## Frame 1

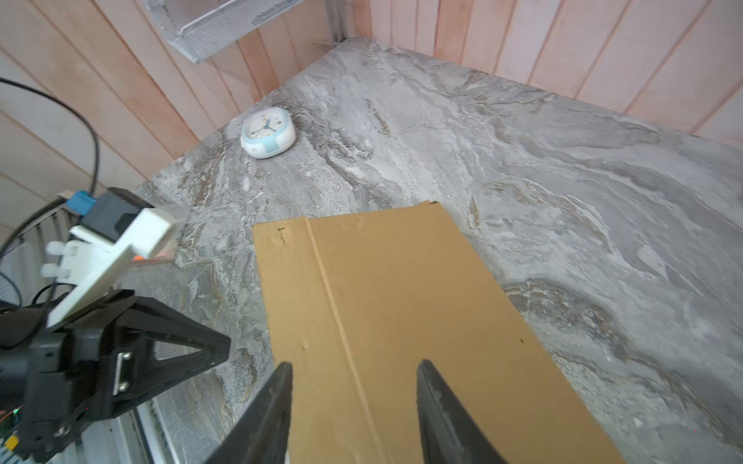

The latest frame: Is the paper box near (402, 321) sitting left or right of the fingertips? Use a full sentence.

To line up with the paper box near (402, 321), the gripper must shift right.

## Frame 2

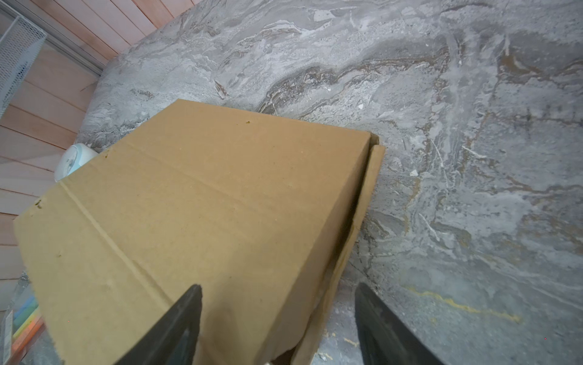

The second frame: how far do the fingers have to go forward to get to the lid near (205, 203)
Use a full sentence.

Depth-wise, along the approach, the lid near (205, 203) lies in front of the fingers by 6.5 cm.

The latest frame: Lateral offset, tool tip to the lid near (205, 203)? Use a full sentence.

The arm's lateral step to align the jaws with the lid near (205, 203) is 5.1 cm to the left.

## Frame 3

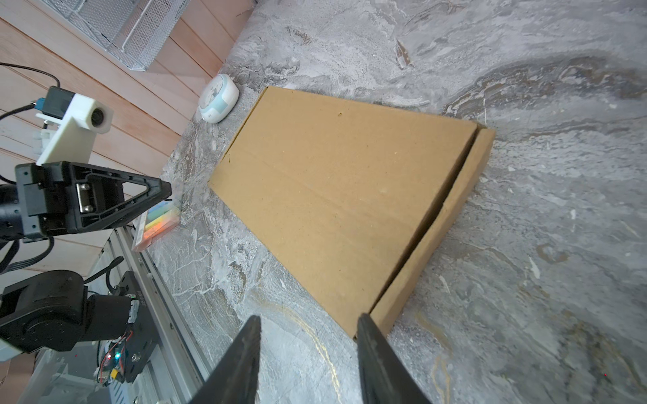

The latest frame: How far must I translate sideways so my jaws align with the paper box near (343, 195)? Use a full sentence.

I need to move sideways to line up with the paper box near (343, 195), and the move is 3.2 cm to the right.

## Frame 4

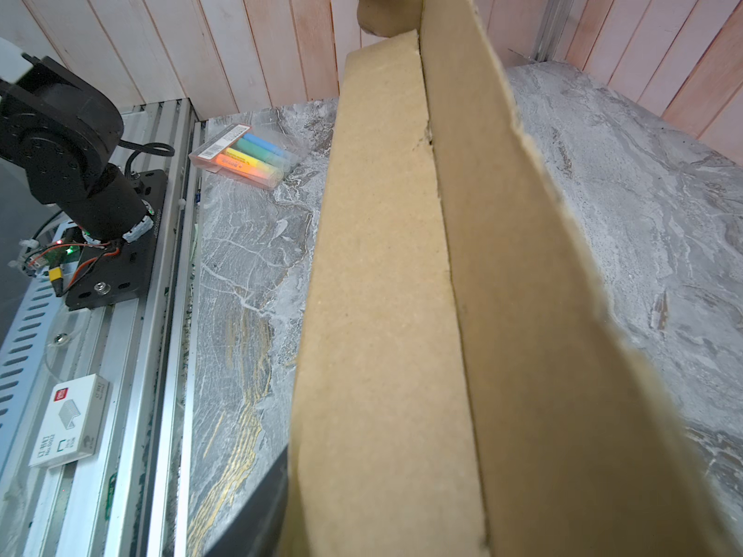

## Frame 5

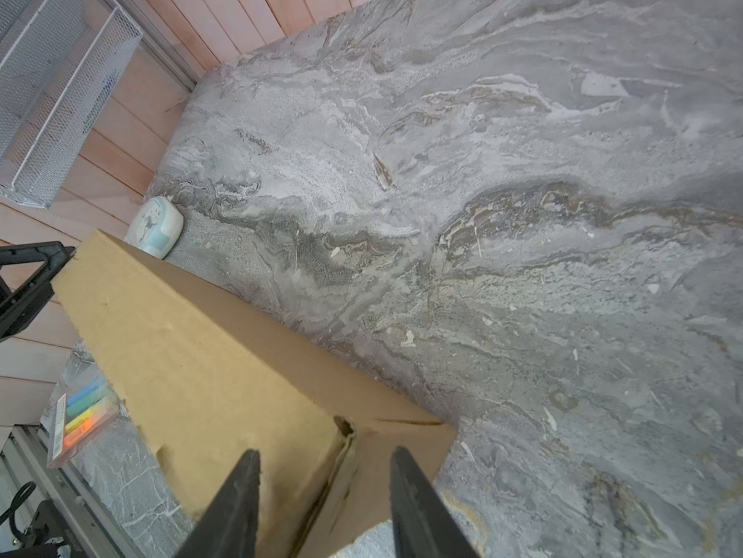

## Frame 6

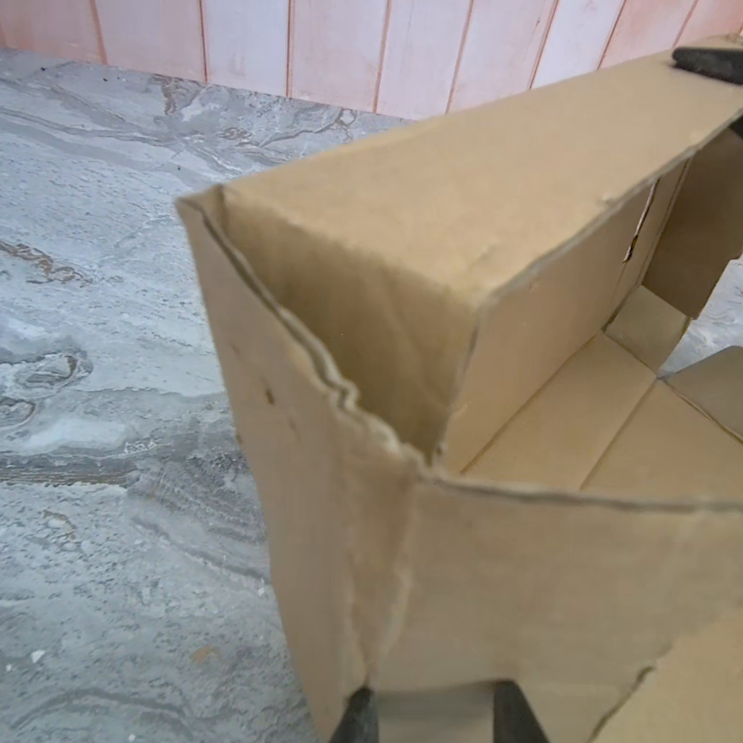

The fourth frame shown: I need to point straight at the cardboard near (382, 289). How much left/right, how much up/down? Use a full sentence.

To line the gripper up with the cardboard near (382, 289), it should move 0.1 cm to the right and 4.0 cm up.

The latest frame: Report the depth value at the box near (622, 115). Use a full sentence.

The distance from the camera to the box near (622, 115) is 11.9 cm.

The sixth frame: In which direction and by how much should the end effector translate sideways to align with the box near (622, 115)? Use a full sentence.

In the left-right direction, the box near (622, 115) is displaced from the claw by 4.8 cm to the right.

